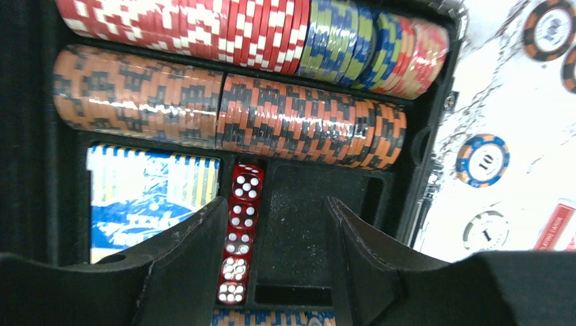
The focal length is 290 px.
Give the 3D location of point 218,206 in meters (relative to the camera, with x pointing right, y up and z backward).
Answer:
(-0.031, -0.017, -0.127)

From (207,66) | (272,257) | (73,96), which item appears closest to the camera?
(73,96)

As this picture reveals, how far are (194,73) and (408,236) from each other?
5.97 inches

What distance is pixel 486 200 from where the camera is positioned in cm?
23.0

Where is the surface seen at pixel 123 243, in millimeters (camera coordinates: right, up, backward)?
(-94, -43, -164)

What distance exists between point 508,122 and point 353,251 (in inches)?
7.95

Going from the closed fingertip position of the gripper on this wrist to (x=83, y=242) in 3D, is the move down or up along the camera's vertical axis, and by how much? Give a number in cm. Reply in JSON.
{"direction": "down", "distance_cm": 2.3}

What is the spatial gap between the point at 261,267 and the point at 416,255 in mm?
147

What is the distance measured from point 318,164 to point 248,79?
0.061 metres

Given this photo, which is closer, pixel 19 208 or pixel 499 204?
pixel 19 208

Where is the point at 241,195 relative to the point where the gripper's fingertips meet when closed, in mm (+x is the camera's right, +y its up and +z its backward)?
(-21, 2, -20)

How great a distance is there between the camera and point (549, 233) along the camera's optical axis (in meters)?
0.249

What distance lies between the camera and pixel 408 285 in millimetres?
48

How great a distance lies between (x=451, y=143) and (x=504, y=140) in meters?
0.044

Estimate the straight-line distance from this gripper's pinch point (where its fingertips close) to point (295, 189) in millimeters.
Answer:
46

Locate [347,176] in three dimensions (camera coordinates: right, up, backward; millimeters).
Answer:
(38, -7, -196)

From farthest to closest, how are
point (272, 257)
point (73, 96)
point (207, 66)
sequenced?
point (272, 257), point (207, 66), point (73, 96)

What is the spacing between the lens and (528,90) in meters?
0.211

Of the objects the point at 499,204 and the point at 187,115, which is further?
the point at 499,204

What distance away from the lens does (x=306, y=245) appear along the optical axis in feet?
0.678

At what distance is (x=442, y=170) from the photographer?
21.7 centimetres

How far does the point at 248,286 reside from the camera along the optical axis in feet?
0.613

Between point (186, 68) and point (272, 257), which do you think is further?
point (272, 257)

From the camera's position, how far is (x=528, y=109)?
0.705 ft

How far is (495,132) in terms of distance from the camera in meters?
0.216

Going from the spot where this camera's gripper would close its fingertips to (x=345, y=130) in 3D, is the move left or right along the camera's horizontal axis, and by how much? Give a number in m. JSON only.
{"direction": "right", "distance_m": 0.035}

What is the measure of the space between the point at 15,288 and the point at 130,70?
0.115 m
